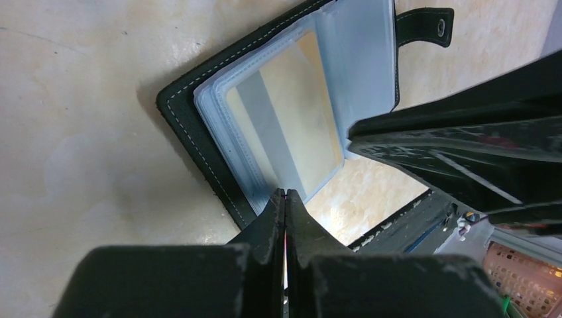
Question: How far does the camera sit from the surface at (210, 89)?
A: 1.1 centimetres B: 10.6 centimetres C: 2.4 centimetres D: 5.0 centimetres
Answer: B

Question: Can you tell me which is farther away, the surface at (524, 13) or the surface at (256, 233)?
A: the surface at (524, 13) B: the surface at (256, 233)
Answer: A

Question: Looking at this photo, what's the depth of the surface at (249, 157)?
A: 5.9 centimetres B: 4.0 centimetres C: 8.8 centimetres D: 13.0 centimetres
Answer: D

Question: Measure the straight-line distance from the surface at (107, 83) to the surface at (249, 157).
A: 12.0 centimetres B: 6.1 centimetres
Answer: B

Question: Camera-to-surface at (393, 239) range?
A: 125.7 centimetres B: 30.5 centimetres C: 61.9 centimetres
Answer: B

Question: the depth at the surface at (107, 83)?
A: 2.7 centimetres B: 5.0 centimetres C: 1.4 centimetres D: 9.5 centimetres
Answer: D

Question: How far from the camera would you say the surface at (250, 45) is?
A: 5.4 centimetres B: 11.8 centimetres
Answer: B

